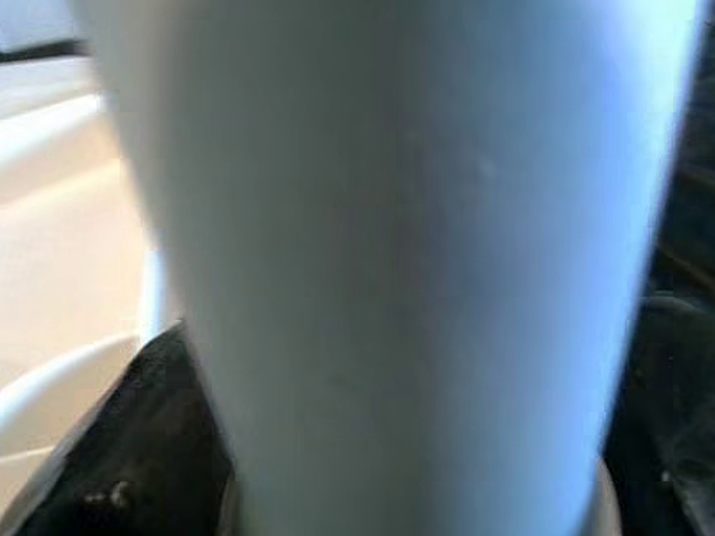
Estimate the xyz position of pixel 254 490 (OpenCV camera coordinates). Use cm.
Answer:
(-1.1, 2.4, 6.5)

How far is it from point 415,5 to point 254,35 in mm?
13

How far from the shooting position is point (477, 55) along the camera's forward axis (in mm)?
49

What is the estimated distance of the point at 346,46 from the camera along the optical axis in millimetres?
46

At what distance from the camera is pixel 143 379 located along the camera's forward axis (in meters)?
0.068

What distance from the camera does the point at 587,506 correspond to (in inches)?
2.28

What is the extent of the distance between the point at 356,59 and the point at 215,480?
4.7 centimetres

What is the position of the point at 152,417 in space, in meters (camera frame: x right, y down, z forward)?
(-0.022, 0.016, 0.064)

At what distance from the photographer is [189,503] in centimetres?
6.3

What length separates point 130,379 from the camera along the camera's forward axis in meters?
0.069

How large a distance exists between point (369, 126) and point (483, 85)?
0.035 feet

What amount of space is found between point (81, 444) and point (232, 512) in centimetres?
1.8

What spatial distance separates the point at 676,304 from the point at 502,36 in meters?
0.037

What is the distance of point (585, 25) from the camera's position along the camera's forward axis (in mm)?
65

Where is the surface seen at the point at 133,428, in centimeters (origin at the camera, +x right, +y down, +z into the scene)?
(-2.3, 1.7, 6.3)

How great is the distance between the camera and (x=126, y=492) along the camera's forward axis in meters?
0.059

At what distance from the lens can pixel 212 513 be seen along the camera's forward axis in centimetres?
6.5

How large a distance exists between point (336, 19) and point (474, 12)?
0.039ft
